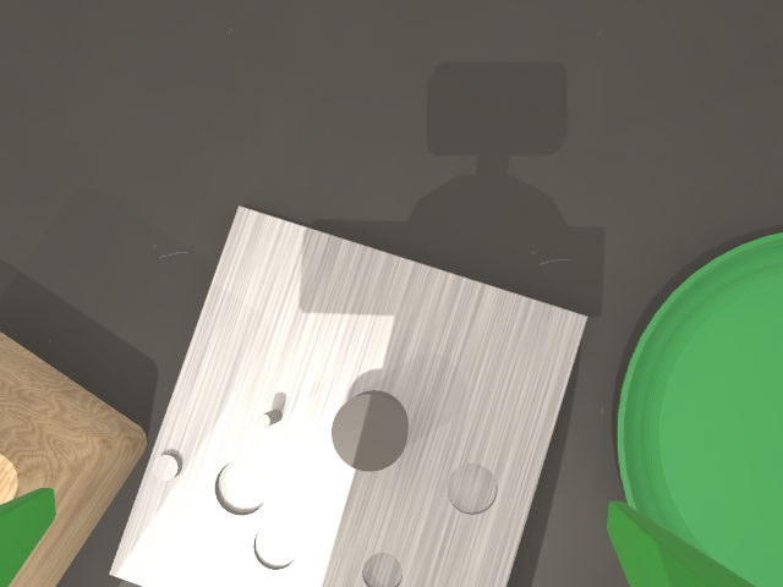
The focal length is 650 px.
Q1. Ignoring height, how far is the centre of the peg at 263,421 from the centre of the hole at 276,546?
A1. 2.5 inches

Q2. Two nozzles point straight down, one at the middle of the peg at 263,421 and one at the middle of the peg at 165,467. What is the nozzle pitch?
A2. 2.3 inches

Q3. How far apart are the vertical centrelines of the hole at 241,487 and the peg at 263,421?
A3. 1.5 inches

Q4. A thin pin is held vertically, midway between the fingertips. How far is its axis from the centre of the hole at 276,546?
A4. 3.2 inches

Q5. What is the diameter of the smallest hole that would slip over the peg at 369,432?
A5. 1.3 inches

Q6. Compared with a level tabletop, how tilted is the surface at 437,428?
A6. 0°

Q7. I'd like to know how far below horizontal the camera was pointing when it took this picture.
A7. 84°

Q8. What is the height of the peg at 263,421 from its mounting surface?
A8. 1.1 inches

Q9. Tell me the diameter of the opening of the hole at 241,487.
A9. 1.1 inches

